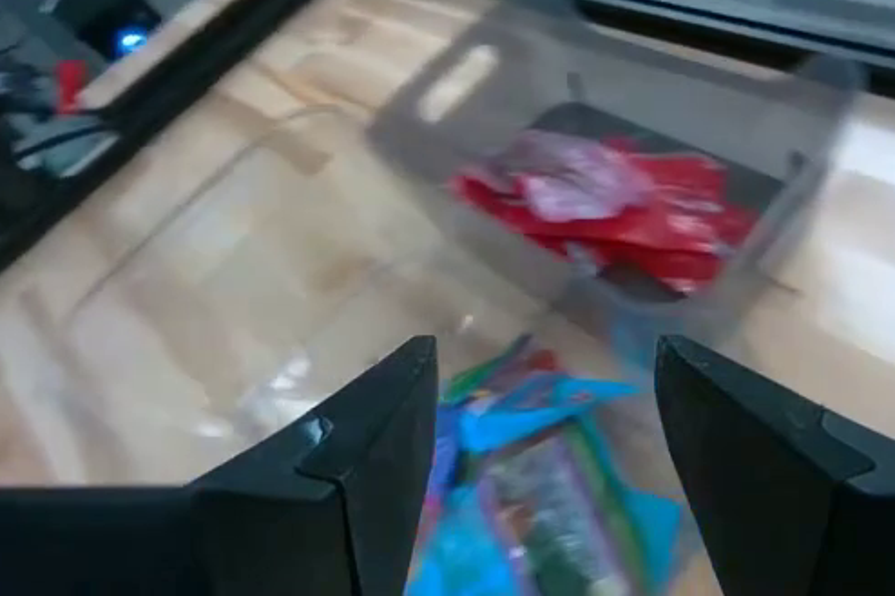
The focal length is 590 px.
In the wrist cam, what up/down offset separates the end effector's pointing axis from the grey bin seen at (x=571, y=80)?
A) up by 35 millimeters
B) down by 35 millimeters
A
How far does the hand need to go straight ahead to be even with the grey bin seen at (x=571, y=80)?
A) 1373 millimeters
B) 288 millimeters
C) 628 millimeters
B
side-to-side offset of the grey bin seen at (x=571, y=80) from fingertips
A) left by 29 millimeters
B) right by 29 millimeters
B
